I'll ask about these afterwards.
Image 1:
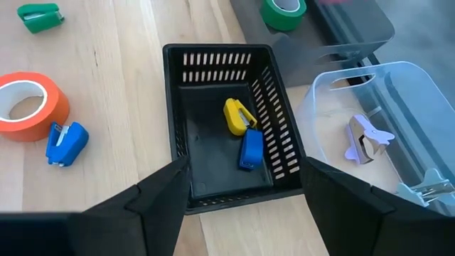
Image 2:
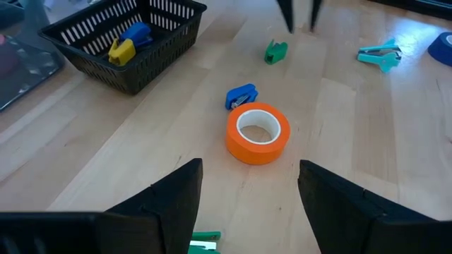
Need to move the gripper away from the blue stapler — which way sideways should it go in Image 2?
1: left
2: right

1

